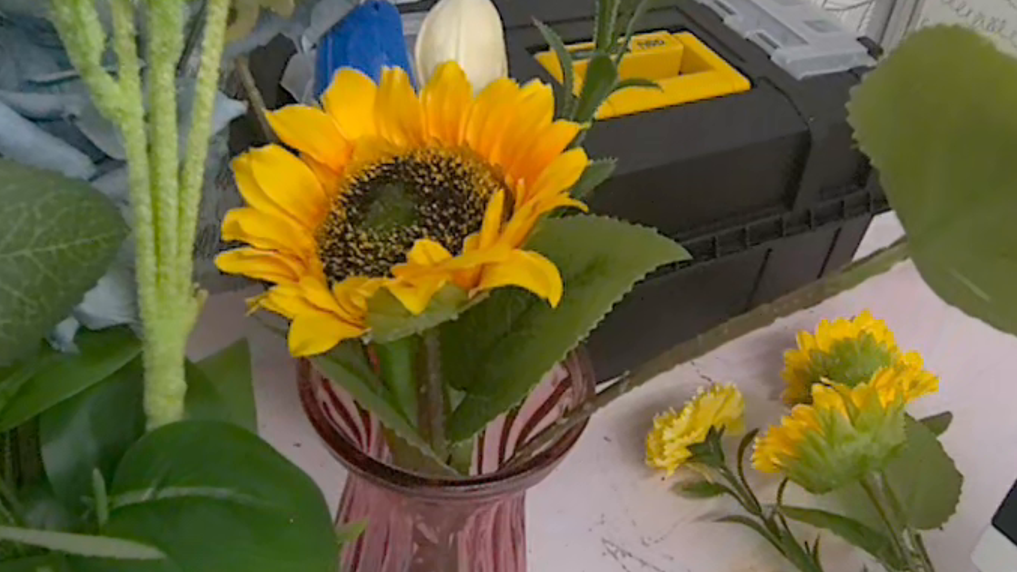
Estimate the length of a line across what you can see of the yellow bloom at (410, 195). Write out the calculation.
Actual size ≈ 9.4 cm
Opposite edges: (225, 236), (584, 157)
Apparent size = √((584 - 225)² + (236 - 157)²) = 368 px
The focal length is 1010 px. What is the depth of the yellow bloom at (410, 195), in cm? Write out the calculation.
Depth = focal length · actual size / apparent size = 1010 · 9.4 / 368 = 25.8 cm
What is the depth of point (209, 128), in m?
0.22
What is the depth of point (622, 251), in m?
0.29
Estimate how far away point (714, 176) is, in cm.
58.9
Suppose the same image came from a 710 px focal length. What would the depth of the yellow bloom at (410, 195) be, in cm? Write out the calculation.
Depth = focal length · actual size / apparent size = 710 · 9.4 / 368 = 18.1 cm
